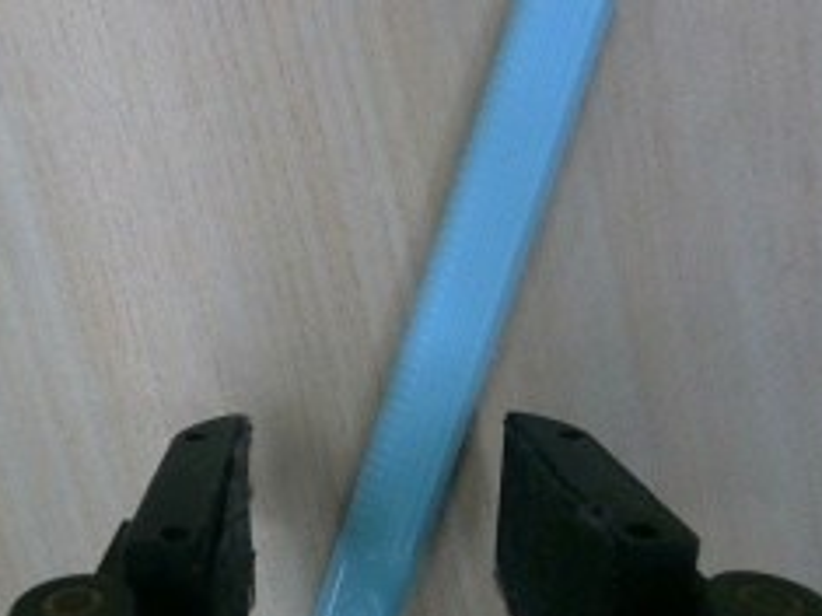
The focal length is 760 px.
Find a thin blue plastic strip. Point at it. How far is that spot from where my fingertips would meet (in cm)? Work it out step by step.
Where the fingertips would meet: pixel (386, 463), depth: about 11.2 cm
Thin blue plastic strip: pixel (404, 481), depth: about 11.1 cm
Forward = object depth - fingertip depth = 11.1 - 11.2 = -0.1 cm
Right of the fingertips: about 0.2 cm
Down from the fingertips: about 0.3 cm
Distance = sqrt(forward^2 + right^2 + down^2) = sqrt((-0.1)^2 + 0.2^2 + 0.3^2) = 0.4 cm
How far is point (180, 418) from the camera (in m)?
0.116
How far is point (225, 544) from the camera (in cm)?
7.8
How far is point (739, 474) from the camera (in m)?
0.113
